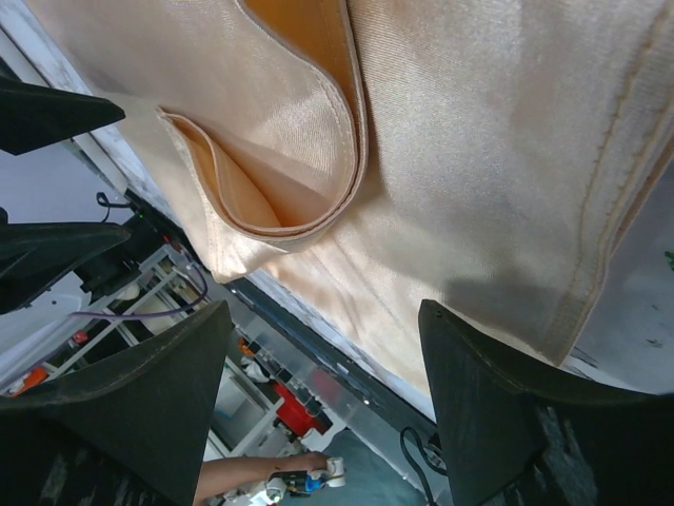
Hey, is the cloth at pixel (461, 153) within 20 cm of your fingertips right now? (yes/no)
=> yes
